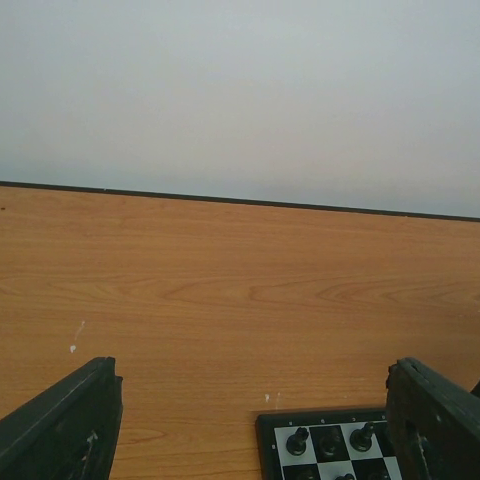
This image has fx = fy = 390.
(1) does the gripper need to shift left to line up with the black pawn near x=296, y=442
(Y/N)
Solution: N
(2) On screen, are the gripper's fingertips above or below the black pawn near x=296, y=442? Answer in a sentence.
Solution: In the image, the gripper's fingertips are above the black pawn near x=296, y=442.
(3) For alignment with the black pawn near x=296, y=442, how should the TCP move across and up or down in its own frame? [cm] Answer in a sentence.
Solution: The alignment correction needed for the black pawn near x=296, y=442 in gripper coordinates is 3.8 cm right and 23.6 cm down.
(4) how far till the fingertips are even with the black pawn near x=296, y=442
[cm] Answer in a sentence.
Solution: In the pointing direction, the distance still to close between the jaws and the black pawn near x=296, y=442 is 16.8 cm.
